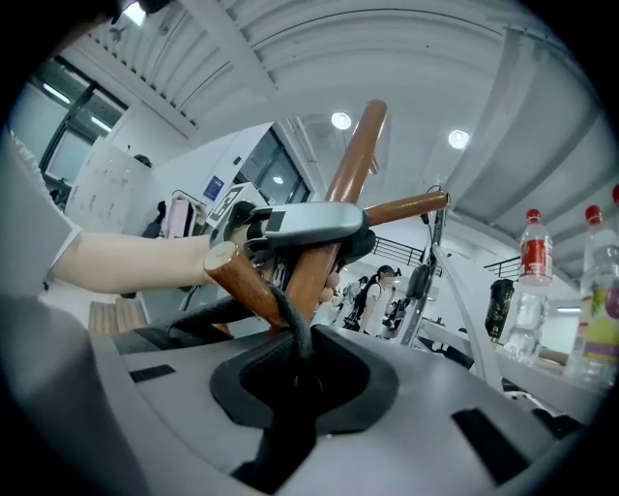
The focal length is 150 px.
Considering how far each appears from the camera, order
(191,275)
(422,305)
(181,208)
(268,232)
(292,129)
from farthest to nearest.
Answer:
(292,129)
(181,208)
(422,305)
(191,275)
(268,232)

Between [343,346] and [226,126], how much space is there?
2.28 m

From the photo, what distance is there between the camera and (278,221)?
11.4cm

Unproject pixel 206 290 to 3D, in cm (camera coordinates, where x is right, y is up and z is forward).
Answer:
(-196.1, -76.3, 238.3)

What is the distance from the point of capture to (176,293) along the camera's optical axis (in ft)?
5.79

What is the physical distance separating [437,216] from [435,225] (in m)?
0.04

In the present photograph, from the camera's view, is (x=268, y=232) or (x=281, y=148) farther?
(x=281, y=148)

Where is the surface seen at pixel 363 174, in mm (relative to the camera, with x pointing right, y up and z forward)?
(55, 78, 138)

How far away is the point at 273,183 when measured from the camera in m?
4.29

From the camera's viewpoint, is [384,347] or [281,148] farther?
[281,148]

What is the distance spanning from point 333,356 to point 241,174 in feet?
13.10

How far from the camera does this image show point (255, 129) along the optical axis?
2.71m

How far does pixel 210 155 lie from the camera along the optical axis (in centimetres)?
211.4

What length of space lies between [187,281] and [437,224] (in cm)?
66.1

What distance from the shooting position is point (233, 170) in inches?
105.98

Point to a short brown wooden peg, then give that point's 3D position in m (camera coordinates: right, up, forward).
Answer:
(243,282), at (-0.032, -0.015, 0.065)

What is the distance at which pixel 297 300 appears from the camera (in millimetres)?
107

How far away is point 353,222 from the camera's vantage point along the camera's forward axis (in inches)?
3.87
